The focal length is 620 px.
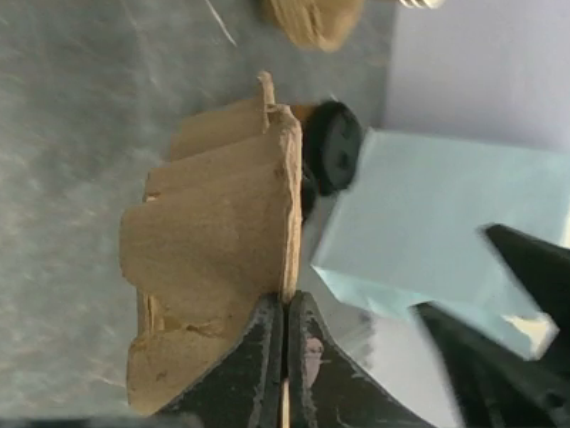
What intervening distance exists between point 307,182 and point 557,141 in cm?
43.4

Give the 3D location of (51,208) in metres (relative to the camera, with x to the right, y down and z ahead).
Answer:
(-0.161, -0.004, 0.426)

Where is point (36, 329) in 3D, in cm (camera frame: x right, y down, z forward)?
(-17.5, 8.1, 43.3)

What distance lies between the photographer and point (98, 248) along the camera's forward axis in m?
0.468

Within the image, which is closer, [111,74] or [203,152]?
[203,152]

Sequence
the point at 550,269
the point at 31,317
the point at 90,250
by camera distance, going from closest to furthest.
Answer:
1. the point at 550,269
2. the point at 31,317
3. the point at 90,250

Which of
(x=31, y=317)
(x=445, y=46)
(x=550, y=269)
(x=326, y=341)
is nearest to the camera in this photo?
(x=326, y=341)

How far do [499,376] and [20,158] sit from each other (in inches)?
12.43

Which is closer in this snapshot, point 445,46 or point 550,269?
point 550,269

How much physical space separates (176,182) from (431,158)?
0.631 metres

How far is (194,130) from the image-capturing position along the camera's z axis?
19.6cm

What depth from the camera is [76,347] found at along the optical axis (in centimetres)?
46.6

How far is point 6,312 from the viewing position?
0.410 metres

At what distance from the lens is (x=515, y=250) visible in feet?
1.174

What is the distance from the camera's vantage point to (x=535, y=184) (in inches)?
27.22

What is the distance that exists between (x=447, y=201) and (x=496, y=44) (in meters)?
0.237

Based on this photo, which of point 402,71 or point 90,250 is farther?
point 402,71

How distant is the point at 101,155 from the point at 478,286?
41.5 cm

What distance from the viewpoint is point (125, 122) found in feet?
1.535

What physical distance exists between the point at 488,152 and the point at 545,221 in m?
0.116

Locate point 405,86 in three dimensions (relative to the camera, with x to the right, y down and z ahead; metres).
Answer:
(0.173, -0.182, 0.879)

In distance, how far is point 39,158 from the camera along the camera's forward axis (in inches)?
16.15

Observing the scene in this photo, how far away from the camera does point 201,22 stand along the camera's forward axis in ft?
1.693
